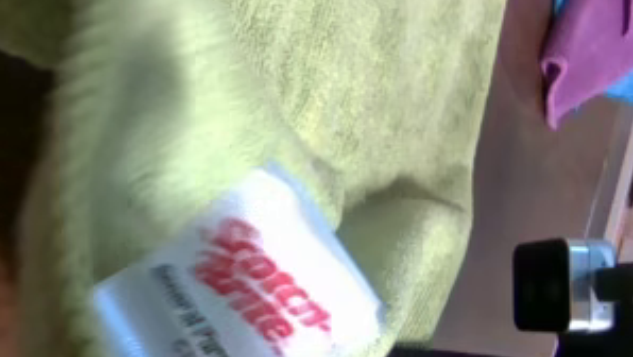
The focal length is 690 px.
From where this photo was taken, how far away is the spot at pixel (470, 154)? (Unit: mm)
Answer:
323 mm
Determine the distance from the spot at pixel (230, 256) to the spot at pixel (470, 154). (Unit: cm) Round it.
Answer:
24 cm
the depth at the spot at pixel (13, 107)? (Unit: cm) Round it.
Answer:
12 cm
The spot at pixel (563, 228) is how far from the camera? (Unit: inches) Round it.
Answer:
30 in
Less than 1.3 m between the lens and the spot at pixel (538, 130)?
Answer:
Yes
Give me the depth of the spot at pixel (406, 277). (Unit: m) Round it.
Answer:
0.25 m
